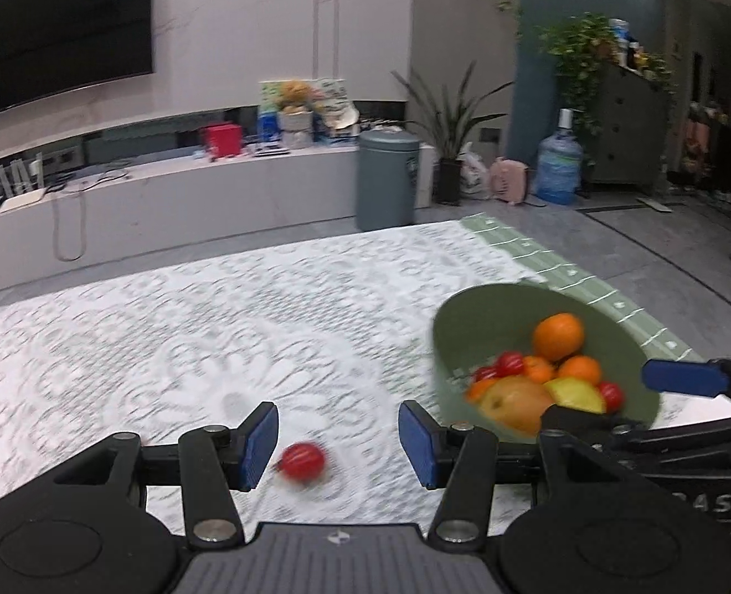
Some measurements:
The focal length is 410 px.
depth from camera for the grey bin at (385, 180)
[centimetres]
I'd estimate 156.7 cm.

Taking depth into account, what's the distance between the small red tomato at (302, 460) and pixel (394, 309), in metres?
I'd say 0.244 m.

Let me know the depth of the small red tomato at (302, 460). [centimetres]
Approximately 26.6 cm.

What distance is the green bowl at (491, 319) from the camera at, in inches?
Looks like 14.8 in.

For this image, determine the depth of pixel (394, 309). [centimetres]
About 47.6 cm.

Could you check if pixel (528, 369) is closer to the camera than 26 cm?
no

